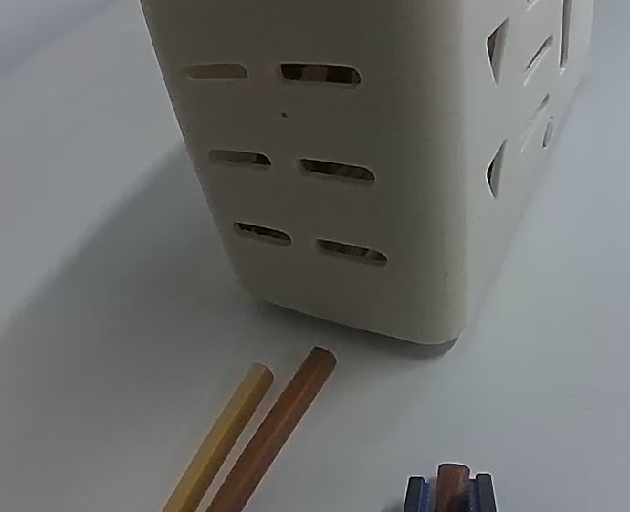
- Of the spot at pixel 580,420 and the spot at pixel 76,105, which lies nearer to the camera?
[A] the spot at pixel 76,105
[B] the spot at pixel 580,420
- B
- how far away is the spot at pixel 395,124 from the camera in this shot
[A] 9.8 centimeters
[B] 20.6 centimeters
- A
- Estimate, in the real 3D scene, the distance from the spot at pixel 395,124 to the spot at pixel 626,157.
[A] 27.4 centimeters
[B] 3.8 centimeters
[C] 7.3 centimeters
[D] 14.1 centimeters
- D
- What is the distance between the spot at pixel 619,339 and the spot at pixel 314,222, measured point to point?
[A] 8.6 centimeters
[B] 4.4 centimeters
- A
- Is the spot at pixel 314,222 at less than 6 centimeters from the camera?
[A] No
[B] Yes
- A
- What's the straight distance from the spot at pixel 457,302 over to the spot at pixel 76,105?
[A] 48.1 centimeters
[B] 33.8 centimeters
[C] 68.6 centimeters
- B
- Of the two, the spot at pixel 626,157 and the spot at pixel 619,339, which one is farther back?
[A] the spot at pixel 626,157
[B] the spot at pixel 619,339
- A
